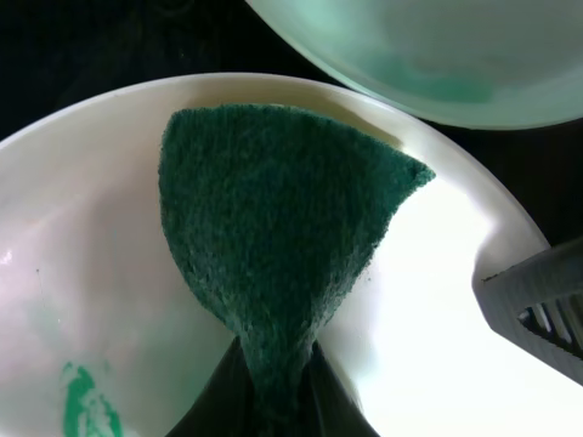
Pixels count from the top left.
- If I'm looking through this camera, how far away is the green sponge @ (272, 206)? Give it in centimeters. Say it as you would aloud.
- eight centimetres
- What is the depth value of the point at (12, 205)? Give it in centimeters. Say it as you would aloud.
- nine centimetres
- Next: the point at (276, 69) or the point at (323, 304), which is closer to the camera?
- the point at (323, 304)
- Tell me how far into the scene the point at (464, 384) sits, measured from the camera. Give it in centimeters. Say it as you would aloud.
- eleven centimetres
- Quick one: depth of the point at (384, 295)? Give it in centimeters. Say it as you would aloud.
- eleven centimetres
- Depth of the point at (434, 268) from the viewer? Give it in centimeters. Say it as you would aloud.
- eleven centimetres
